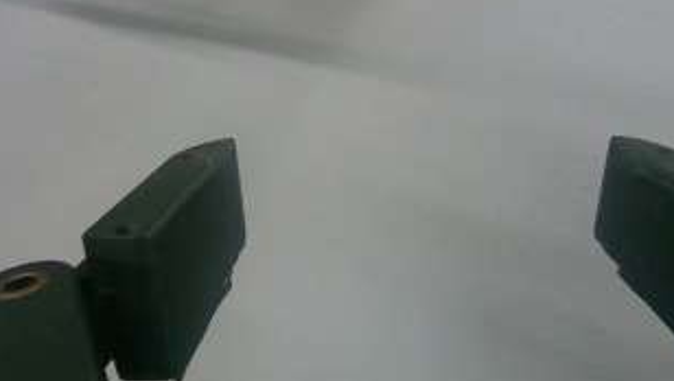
> Does the camera see the spot at (90, 152) from a shorter distance than the spot at (200, 241)? Format: JSON
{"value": false}
> distance from the spot at (200, 241) to the spot at (460, 340) (cm)? Format: JSON
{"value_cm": 10}
> Can you measure the spot at (311, 231) to the spot at (537, 305) (cm)? Format: JSON
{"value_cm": 8}
> If I'm looking through this camera, how far away is the spot at (489, 257) (cm)? Format: JSON
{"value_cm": 15}
> Which of the spot at (311, 231) and the spot at (537, 305) is at the front, depth-wise? Format: JSON
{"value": "spot at (537, 305)"}
> Is the camera closer to the spot at (460, 340) than to the spot at (535, 108)? Format: JSON
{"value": true}
> Using depth, how far is the spot at (489, 257) from the spot at (535, 108) (cm)? Format: JSON
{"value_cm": 6}
